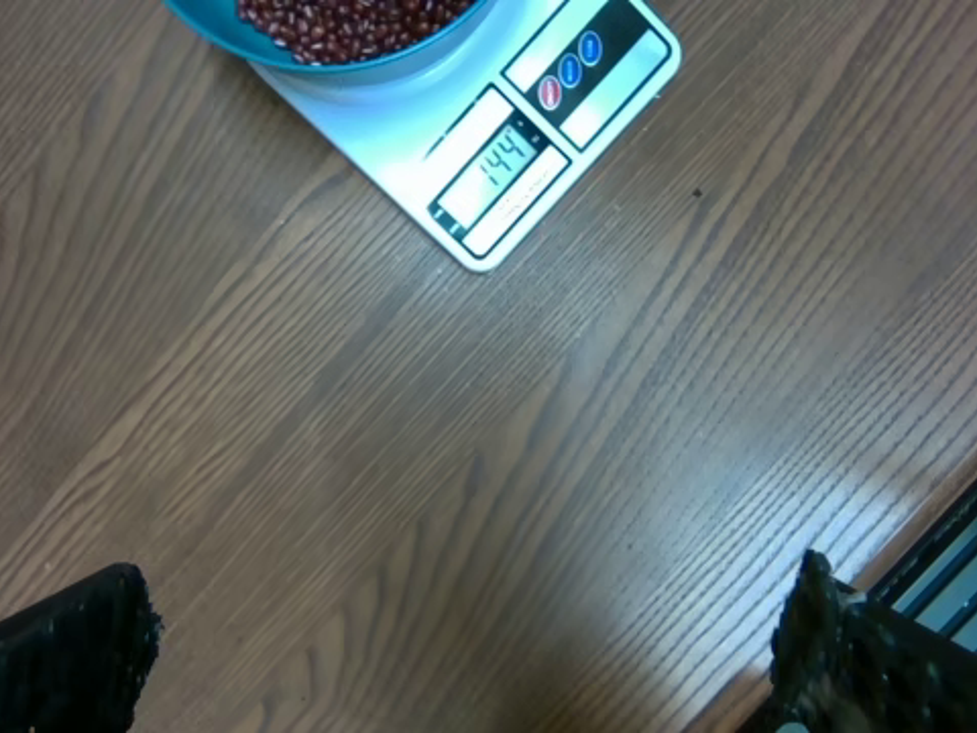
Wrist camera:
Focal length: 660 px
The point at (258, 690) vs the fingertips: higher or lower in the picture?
lower
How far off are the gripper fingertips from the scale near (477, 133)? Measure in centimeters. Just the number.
27.6
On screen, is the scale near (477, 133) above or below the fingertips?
above
